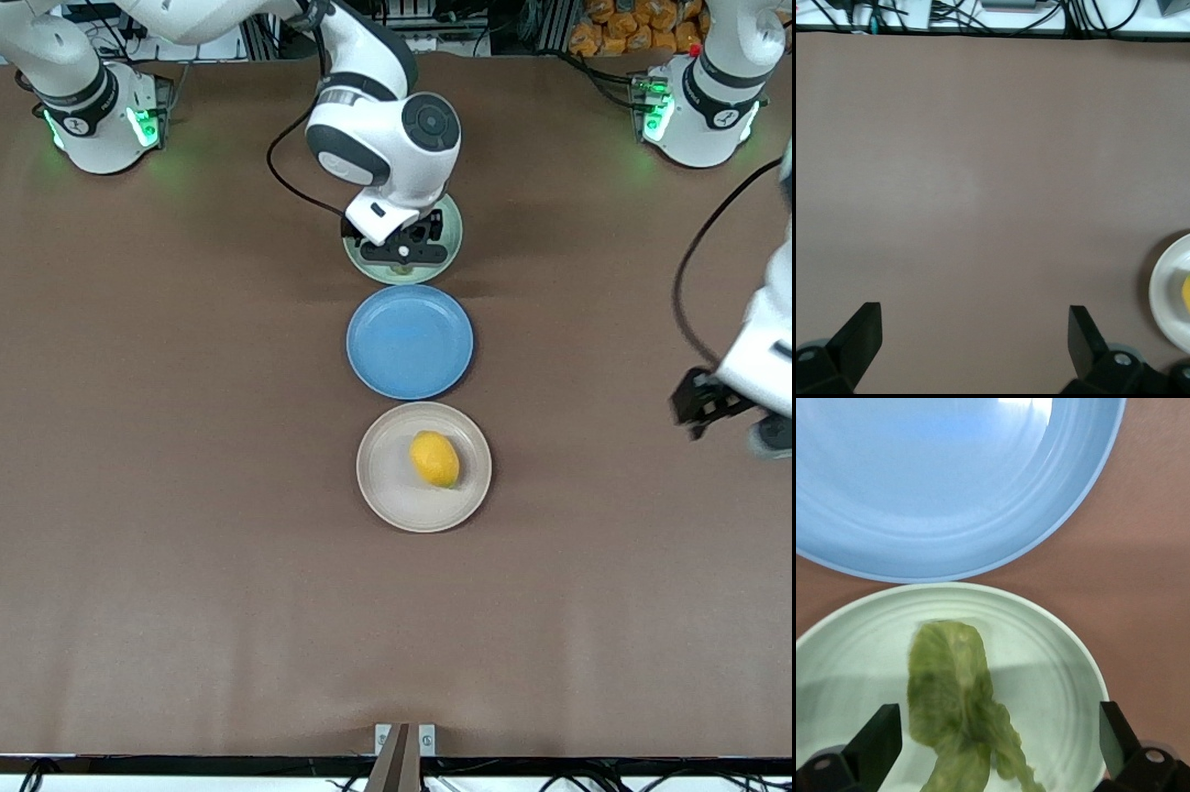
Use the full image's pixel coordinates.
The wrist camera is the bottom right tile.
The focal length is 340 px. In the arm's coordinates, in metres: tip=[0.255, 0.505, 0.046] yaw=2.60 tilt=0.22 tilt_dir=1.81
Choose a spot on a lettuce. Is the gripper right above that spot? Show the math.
Lettuce: at (957, 709)
Spot straight below the gripper: (994, 660)
Offset right in the image: about -0.023 m
Offset up in the image: about -0.014 m
Image right, in the arm's axes = (cos(yaw), sin(yaw)) = (cos(2.60), sin(2.60)) = (-0.857, 0.516)
Image up, in the arm's axes = (-sin(yaw), cos(yaw)) = (-0.516, -0.857)
Move = offset right * image right + offset up * image up = -0.023 * (-0.857, 0.516) + (-0.014) * (-0.516, -0.857) = (0.027, 0.000) m
Target = tip + move = (0.255, 0.505) + (0.027, 0.000) = (0.282, 0.505) m
Length of the move = sqrt(0.027^2 + 0.000^2) = 0.027 m
Lined up (within 0.02 m)? 0.027 >= 0.02, so no
